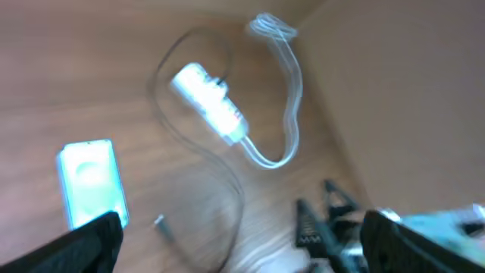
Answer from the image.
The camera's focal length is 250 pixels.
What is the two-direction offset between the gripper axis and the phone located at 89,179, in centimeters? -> 24.1 centimeters to the left, 15.6 centimeters down
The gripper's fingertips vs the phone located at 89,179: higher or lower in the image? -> lower
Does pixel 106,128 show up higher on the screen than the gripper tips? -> yes
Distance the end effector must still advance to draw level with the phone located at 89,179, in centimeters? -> 24.4 centimeters
